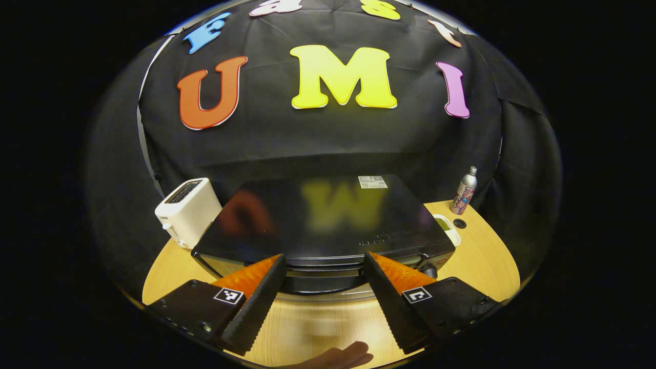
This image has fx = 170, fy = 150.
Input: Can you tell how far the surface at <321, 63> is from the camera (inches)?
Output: Approx. 14.2 in.
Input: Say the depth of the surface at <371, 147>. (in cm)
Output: Approx. 49.6 cm.
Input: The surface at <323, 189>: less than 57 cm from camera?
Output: Yes.
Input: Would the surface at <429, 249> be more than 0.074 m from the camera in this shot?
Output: Yes.
